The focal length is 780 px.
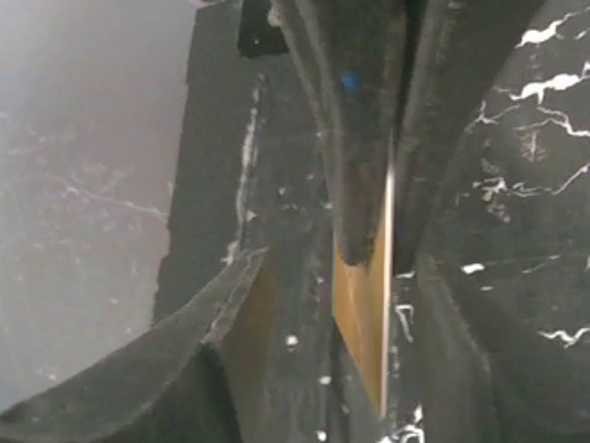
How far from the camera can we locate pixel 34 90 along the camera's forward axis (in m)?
0.618

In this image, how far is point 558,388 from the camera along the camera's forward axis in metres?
0.077

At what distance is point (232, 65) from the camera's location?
514 millimetres

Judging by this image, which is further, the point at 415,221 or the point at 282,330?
the point at 282,330

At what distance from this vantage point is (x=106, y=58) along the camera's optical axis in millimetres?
588

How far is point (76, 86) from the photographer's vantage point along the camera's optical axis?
59.4 centimetres

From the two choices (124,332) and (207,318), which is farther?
(124,332)

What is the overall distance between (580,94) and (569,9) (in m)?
0.053

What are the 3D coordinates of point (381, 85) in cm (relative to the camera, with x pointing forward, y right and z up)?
(11.6, 1.3, 2.1)

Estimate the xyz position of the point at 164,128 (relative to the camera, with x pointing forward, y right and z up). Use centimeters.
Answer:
(52.6, -8.7, 6.3)

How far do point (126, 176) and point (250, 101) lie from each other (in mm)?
101

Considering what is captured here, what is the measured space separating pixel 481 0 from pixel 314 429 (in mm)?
319

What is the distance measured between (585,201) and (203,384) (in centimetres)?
30.9

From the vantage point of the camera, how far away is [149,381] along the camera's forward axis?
0.085m

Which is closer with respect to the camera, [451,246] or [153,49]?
[451,246]

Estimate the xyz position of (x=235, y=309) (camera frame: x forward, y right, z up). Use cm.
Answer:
(11.1, -0.8, -1.2)

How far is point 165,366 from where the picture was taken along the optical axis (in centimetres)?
9.0

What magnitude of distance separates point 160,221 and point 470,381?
423mm

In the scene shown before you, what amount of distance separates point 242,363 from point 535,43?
1.108 feet

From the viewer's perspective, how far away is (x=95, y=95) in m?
0.575

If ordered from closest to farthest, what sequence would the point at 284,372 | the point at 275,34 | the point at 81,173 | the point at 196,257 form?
the point at 284,372 → the point at 196,257 → the point at 275,34 → the point at 81,173

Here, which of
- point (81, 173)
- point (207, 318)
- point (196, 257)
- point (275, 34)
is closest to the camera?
point (207, 318)

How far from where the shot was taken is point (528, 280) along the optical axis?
0.360 meters
